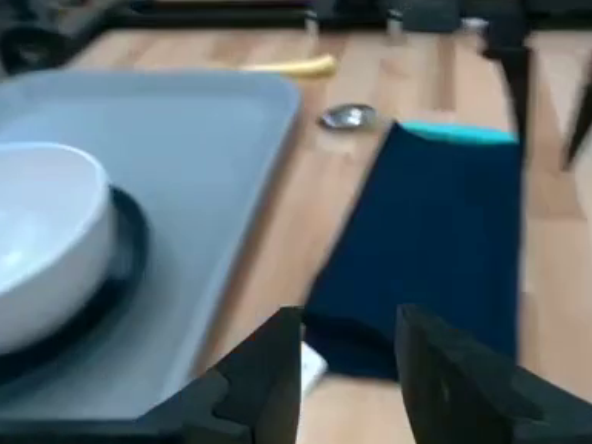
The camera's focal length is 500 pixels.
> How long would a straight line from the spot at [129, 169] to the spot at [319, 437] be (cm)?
29.8 cm.
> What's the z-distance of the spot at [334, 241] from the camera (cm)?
35.1 cm.
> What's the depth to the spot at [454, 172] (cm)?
39.4 cm.
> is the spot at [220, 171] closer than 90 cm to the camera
Yes.
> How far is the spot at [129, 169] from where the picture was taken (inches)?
17.5 in.
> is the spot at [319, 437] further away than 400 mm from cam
No.
